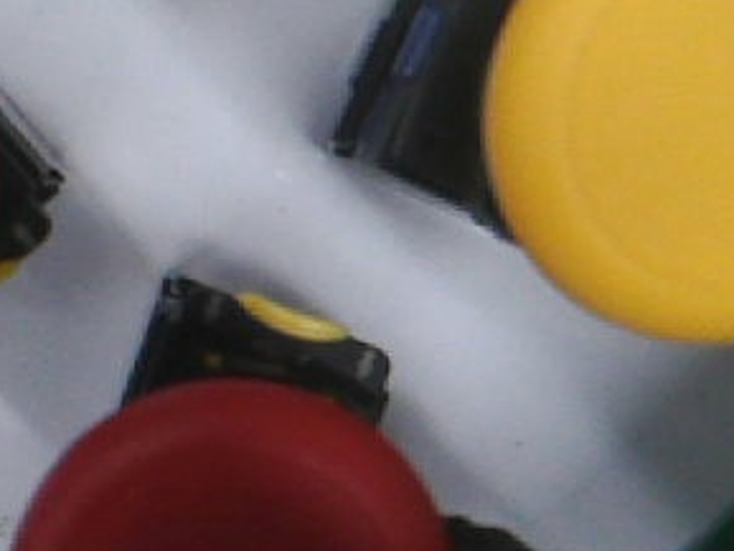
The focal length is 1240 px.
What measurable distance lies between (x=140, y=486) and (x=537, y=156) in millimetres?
42

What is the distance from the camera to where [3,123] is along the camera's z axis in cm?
13.7

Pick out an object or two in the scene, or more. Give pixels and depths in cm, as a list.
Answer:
- yellow button [720, 97]: 10.5 cm

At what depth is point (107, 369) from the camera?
174 millimetres

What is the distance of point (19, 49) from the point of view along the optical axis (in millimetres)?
166

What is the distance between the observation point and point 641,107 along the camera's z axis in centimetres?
10.4

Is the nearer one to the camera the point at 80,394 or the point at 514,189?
the point at 514,189

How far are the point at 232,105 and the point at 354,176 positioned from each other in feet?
0.07

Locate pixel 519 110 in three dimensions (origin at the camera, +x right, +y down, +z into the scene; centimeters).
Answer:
(1.2, -1.3, 10.4)

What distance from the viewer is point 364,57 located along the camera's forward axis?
176mm

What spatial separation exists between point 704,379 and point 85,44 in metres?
0.10

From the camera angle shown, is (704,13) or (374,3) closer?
(704,13)

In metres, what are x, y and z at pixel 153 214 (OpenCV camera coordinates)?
(-0.030, -0.009, 0.173)

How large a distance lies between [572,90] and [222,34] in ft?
0.26

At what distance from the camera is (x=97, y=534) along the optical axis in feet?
0.34

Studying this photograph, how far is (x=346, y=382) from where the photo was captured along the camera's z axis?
155mm

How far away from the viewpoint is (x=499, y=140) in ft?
0.34

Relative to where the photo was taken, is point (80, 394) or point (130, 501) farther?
point (80, 394)
